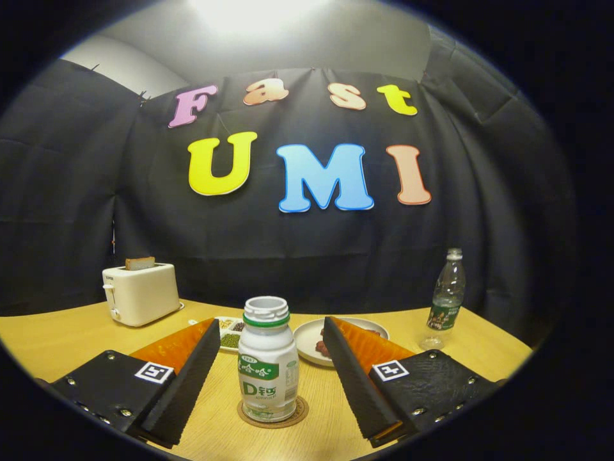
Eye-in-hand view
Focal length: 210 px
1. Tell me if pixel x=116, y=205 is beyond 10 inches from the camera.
yes
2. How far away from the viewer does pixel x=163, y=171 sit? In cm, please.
The camera is 61.3 centimetres from pixel x=163, y=171.
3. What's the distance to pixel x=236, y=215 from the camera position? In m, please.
It's 0.575 metres away.
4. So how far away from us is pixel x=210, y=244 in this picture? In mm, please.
That's 581 millimetres.
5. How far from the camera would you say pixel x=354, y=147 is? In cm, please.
About 53.7 centimetres.
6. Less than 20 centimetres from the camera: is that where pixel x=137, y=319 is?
no
